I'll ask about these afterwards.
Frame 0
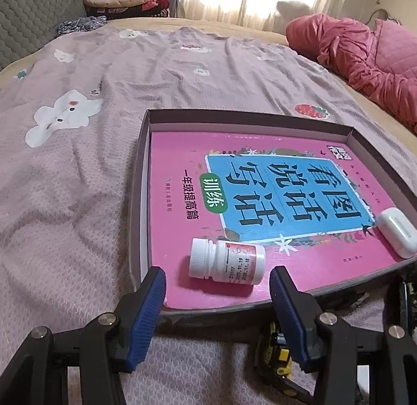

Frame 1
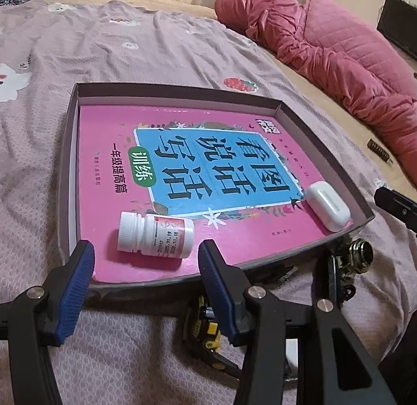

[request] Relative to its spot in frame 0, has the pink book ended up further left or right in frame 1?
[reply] Left
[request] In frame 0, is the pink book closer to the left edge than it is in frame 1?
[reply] No
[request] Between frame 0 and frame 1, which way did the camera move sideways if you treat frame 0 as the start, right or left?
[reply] Right
